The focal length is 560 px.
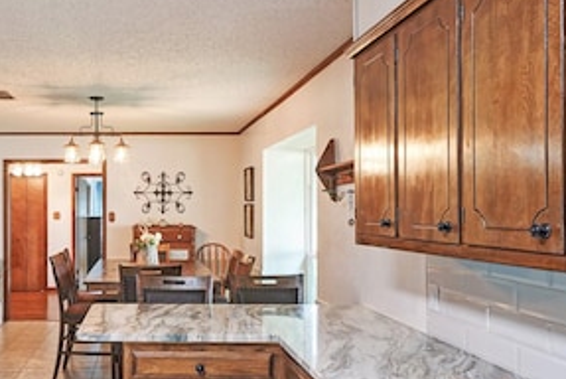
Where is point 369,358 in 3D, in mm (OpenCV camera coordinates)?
(291, 611, 2108)

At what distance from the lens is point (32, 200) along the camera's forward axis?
901 centimetres

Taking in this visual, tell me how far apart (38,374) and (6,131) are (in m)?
3.16

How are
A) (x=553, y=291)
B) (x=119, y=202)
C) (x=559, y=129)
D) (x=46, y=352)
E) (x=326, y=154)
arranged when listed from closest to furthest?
(x=559, y=129) → (x=553, y=291) → (x=326, y=154) → (x=46, y=352) → (x=119, y=202)

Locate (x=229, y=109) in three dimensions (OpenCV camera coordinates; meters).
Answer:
(-0.55, -0.77, 5.51)

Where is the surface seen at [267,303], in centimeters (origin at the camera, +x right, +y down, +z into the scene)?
(-11, 67, 334)

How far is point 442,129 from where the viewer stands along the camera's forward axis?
5.85 ft

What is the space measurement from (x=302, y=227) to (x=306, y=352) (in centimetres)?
360

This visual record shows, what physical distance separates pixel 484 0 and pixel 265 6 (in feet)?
4.68

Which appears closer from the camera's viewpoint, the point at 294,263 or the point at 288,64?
the point at 288,64

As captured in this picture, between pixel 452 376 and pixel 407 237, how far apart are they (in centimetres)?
46

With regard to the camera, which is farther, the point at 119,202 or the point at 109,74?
the point at 119,202

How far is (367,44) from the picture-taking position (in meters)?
2.31

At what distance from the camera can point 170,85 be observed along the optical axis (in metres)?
4.37

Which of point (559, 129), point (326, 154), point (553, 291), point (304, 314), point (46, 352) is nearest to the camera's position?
point (559, 129)

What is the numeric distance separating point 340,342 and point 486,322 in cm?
53

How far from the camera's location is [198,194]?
22.7ft

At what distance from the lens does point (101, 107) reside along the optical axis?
5.11 m

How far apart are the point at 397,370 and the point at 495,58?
3.35ft

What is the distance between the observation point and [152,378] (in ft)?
7.39

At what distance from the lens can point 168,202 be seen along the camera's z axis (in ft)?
22.4

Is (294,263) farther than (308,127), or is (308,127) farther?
(294,263)

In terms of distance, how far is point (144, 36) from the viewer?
311 centimetres
